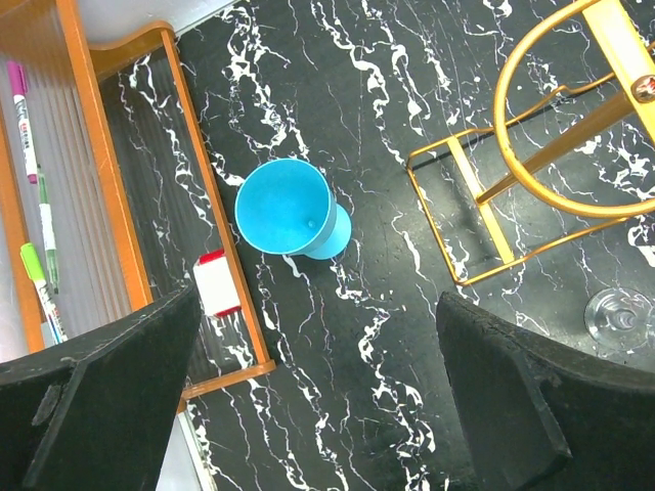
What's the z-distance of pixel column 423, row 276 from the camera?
47.2 cm
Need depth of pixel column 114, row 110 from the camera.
57.6 cm
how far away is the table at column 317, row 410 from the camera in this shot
48.6 cm
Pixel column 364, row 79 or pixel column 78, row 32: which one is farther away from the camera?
pixel column 364, row 79
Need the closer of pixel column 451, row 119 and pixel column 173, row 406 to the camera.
pixel column 173, row 406
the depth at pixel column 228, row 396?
51.1 cm
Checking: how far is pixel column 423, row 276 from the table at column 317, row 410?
20.6 cm
